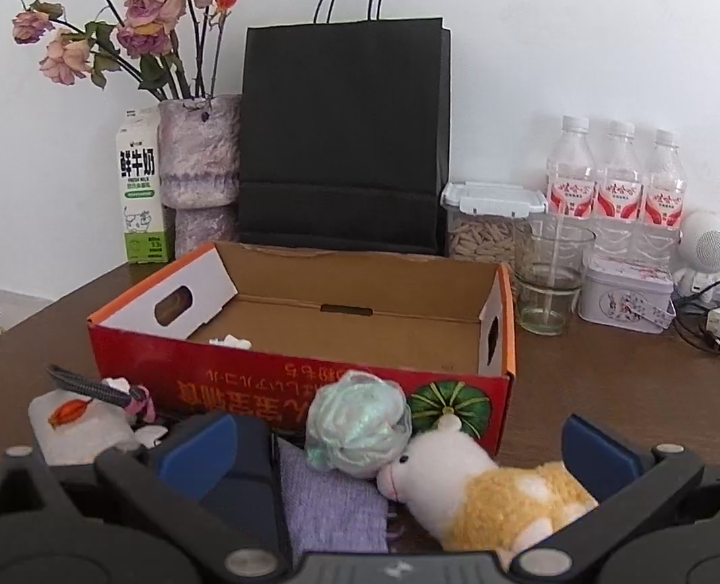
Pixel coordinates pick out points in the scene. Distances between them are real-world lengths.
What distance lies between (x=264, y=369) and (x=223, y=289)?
0.815 ft

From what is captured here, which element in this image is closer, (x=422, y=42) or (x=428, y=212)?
(x=422, y=42)

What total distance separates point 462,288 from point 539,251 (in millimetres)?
88

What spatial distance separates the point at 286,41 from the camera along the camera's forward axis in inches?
21.30

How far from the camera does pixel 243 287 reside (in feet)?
1.875

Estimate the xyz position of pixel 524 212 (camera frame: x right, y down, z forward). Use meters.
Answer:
(0.177, -0.087, 0.517)

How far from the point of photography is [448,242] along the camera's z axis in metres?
0.568

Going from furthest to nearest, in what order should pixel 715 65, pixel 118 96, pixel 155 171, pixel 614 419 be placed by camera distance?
pixel 118 96
pixel 155 171
pixel 715 65
pixel 614 419

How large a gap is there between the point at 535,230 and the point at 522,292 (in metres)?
0.070

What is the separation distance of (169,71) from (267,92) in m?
0.142

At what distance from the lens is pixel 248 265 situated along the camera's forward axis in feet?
1.833

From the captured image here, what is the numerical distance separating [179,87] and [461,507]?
59.7cm

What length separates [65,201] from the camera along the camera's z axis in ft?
2.813

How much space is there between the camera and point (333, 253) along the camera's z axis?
1.734 ft

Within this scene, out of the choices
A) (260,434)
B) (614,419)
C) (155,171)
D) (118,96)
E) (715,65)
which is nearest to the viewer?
(260,434)

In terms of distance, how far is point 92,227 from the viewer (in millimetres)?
856

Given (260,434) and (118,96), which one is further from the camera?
(118,96)

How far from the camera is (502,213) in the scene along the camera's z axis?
524 millimetres

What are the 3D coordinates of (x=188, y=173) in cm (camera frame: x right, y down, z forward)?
(-22.3, -15.2, 60.8)

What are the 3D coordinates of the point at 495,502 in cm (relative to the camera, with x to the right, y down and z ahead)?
(6.2, 9.8, 21.3)

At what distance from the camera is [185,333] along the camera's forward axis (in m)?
0.474

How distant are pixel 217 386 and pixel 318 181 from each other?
0.314m

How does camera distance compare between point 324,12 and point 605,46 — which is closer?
point 605,46
